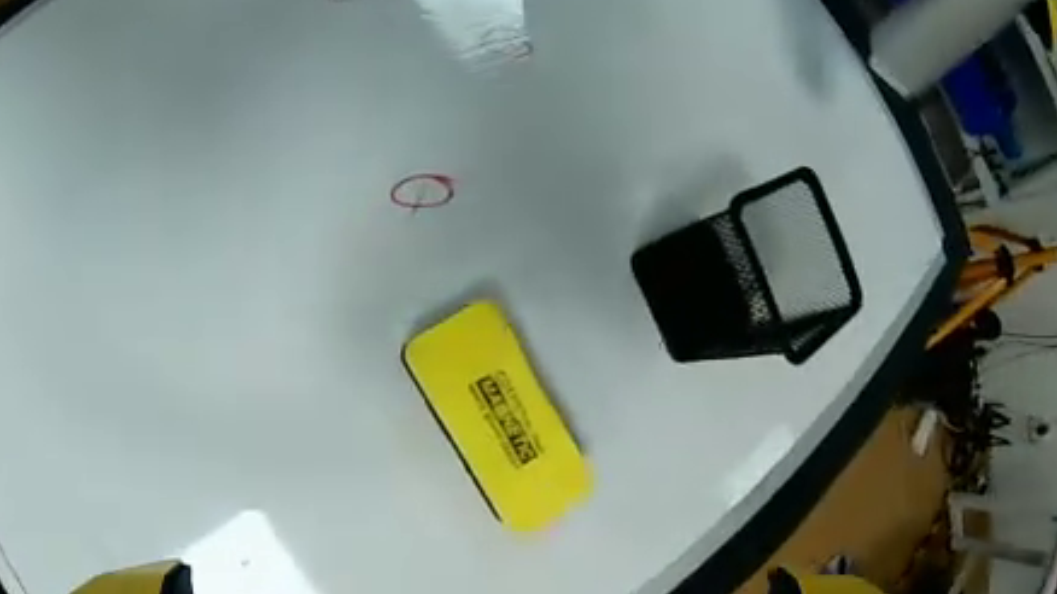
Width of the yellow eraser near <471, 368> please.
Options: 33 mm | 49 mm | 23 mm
49 mm
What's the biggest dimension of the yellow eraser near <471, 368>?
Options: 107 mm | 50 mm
107 mm
